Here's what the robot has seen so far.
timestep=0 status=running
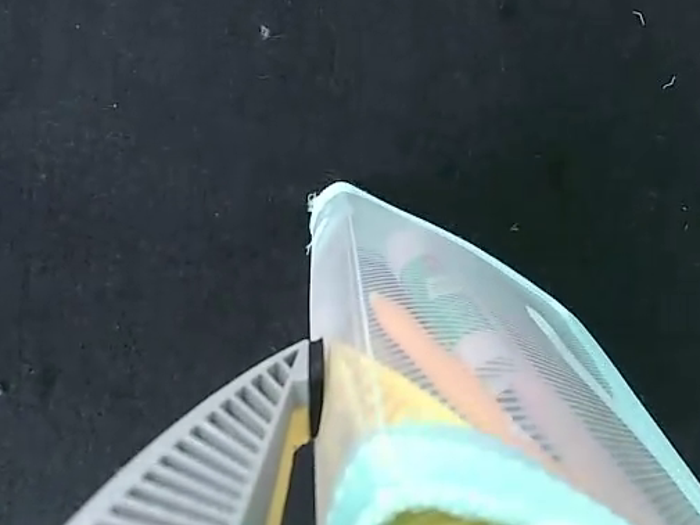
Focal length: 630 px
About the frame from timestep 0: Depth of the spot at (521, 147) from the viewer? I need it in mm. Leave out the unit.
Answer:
214
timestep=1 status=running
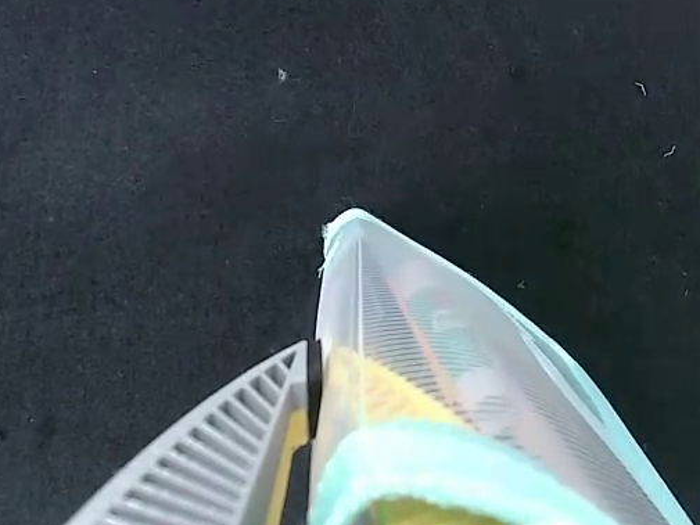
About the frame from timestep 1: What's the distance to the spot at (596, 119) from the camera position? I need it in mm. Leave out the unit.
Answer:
206
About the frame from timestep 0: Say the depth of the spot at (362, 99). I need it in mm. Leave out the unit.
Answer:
208
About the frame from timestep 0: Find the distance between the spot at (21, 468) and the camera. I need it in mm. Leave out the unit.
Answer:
211
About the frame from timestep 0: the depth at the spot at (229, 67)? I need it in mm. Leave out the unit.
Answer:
203
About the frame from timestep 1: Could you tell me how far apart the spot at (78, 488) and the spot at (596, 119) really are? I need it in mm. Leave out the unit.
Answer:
203
